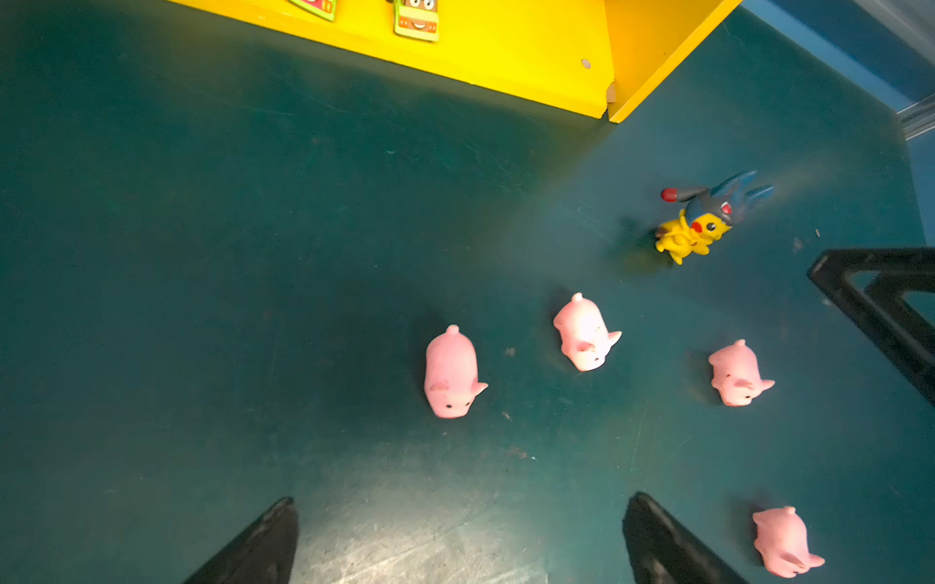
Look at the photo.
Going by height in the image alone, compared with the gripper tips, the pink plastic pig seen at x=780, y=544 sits lower.
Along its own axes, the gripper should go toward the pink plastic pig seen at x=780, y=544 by 236mm to the right and 159mm down.
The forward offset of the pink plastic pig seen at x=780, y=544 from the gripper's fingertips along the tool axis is 81mm.
